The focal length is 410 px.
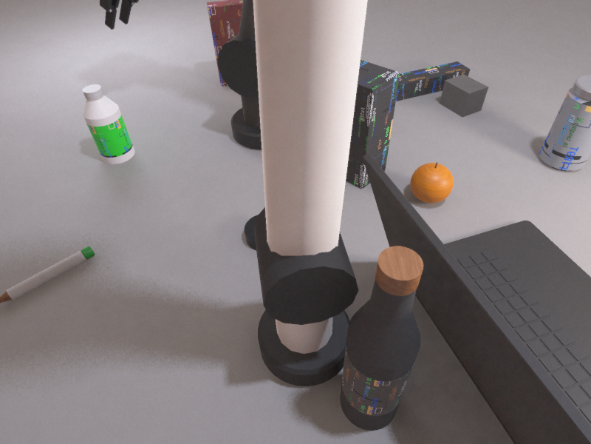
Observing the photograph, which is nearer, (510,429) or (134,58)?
(510,429)

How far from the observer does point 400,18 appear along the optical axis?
4.109 ft

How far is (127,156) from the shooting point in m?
0.760

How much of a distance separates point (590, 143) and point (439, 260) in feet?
1.677

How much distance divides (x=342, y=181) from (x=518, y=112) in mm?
726

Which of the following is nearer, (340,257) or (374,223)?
(340,257)

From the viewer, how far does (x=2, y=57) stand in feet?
3.731

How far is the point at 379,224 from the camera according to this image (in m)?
0.623

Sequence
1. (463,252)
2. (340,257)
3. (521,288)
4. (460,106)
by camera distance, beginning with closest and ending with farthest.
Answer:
(340,257) < (521,288) < (463,252) < (460,106)

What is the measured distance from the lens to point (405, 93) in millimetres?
884

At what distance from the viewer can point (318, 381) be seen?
44.0 cm

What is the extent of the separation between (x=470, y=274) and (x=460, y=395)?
0.162 metres

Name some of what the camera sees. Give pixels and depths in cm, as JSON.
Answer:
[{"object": "laptop", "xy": [527, 302], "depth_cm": 50.1}, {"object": "block", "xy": [463, 95], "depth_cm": 81.2}, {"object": "bottle", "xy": [106, 126], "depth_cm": 70.5}, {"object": "marker", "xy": [46, 274], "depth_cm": 55.6}]

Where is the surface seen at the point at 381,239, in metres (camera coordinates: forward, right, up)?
(0.601, 0.128, -0.026)

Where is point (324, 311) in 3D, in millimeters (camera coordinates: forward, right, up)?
(363, 26, -80)

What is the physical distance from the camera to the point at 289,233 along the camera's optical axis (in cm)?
31.1

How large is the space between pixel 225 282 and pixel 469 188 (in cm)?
42.8

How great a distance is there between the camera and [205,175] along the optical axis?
723mm
